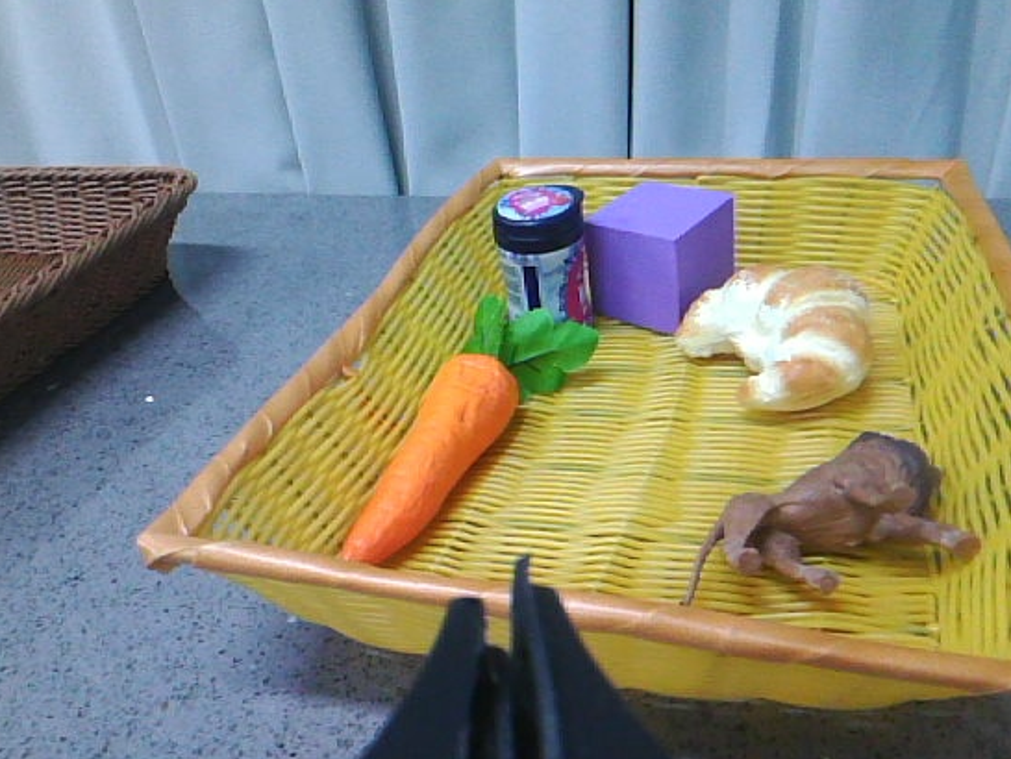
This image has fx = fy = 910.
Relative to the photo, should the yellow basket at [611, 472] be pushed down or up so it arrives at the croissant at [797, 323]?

up

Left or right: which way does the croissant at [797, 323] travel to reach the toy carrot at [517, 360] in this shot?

left

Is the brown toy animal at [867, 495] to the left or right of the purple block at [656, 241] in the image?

right

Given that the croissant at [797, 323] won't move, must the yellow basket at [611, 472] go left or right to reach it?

right

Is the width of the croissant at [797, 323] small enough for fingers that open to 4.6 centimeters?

no

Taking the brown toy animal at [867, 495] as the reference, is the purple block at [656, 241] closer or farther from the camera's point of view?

farther

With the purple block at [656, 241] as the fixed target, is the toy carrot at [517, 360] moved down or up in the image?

up

